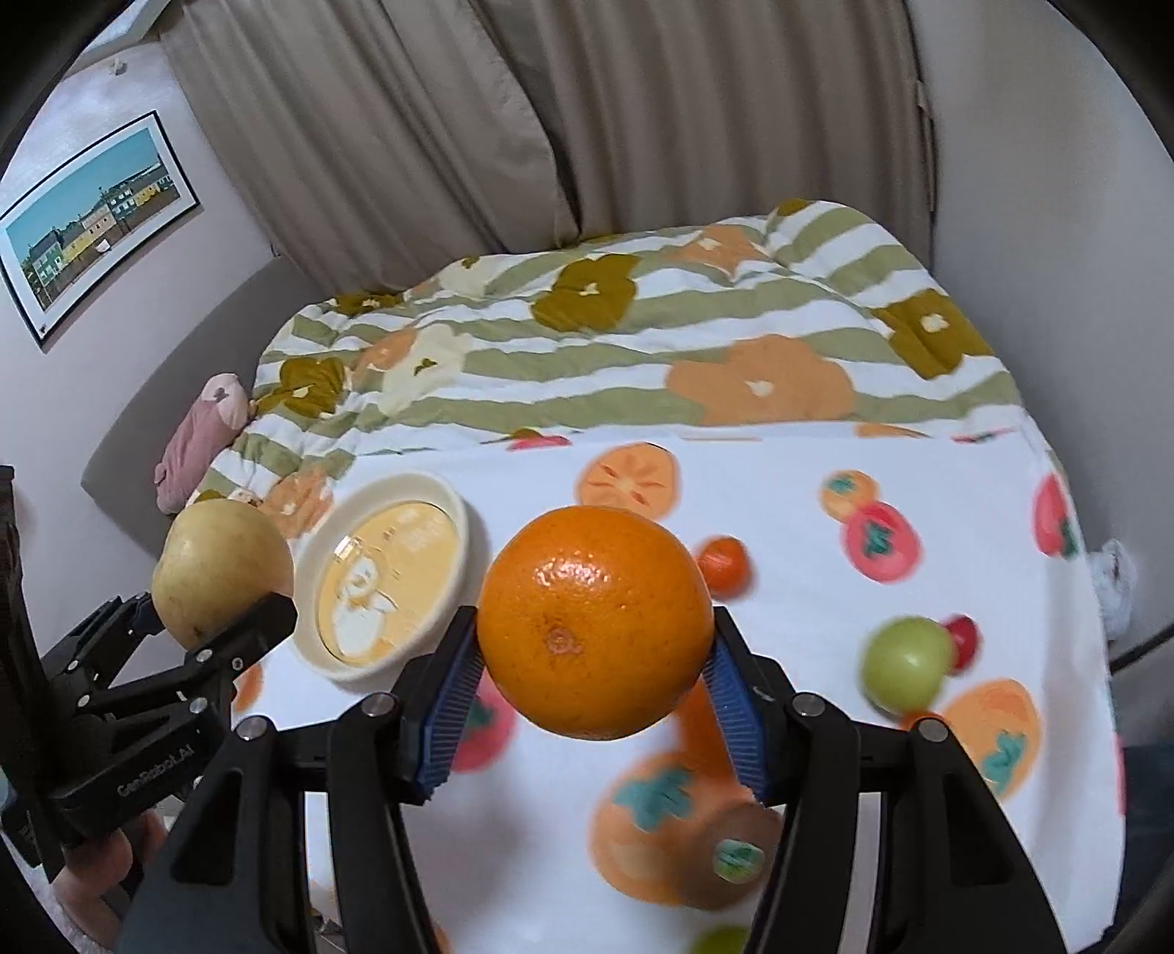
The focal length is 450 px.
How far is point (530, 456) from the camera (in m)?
0.403
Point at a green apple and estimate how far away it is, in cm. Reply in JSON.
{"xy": [907, 660], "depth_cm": 17.2}
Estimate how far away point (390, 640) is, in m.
0.313
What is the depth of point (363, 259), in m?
1.270
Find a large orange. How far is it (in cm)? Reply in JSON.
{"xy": [596, 610], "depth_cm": 9.4}
